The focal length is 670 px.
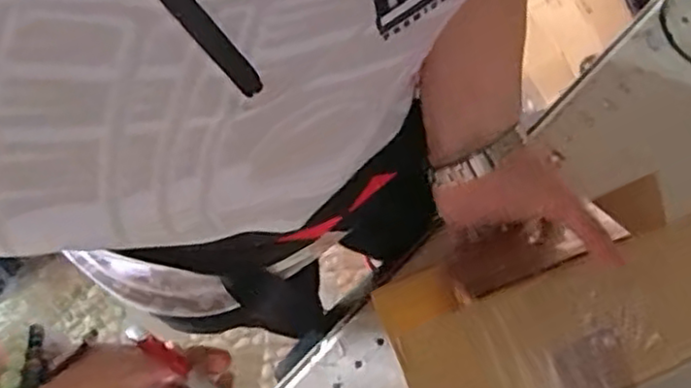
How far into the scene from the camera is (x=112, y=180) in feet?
0.710

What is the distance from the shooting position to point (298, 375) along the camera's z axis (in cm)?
54.5

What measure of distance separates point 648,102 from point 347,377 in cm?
37.9

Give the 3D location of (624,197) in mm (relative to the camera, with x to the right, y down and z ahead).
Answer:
(218, 3, 497)

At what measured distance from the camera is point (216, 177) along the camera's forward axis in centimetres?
24.5

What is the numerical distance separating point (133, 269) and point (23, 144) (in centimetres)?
28.0

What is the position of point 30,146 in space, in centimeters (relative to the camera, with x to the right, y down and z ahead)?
(-8.5, -1.2, 19.6)

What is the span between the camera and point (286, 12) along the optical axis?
0.628ft

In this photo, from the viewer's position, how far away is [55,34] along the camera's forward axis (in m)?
0.174

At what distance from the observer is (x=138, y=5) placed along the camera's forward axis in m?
0.172

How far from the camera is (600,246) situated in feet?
1.267

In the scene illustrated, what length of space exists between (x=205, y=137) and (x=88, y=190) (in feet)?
0.127

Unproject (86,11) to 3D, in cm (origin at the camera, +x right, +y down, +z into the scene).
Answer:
(-6.0, -4.3, 17.1)

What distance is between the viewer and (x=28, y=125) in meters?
0.191

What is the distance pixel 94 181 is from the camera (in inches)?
8.40
